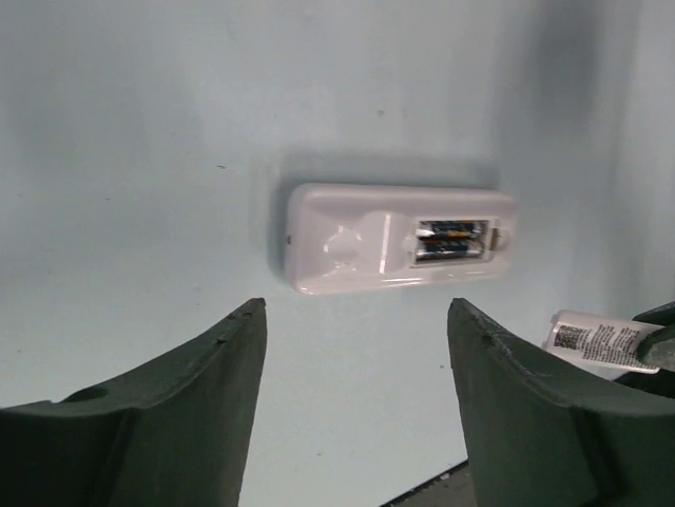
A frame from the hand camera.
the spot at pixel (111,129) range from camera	166 mm
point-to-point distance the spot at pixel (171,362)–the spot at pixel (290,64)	138 mm
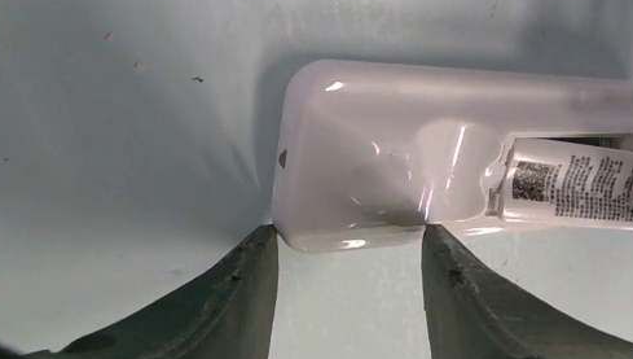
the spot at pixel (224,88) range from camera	133 mm
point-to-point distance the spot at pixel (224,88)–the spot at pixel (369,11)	41 mm
